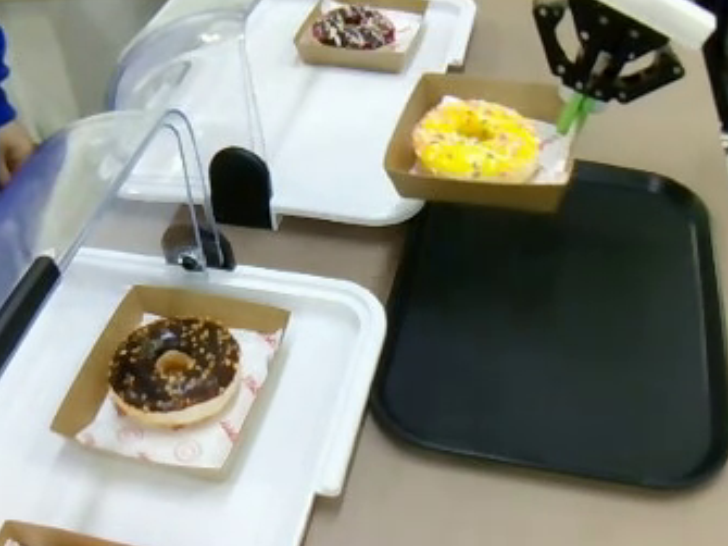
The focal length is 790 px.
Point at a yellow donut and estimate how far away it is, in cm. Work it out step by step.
Position in the image: (468, 138)
Edges: (413, 135), (537, 144)
Apparent span = √((537 − 413)² + (144 − 135)²) = 124 px
Physical span ≈ 9.2 cm
Distance = focal length × physical span ÷ apparent span = 790 × 9.2 ÷ 124 = 58.6 cm
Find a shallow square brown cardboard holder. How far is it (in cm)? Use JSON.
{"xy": [535, 101], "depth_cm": 62.4}
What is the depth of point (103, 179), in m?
0.433
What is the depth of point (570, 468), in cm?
50.7
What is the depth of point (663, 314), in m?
0.598
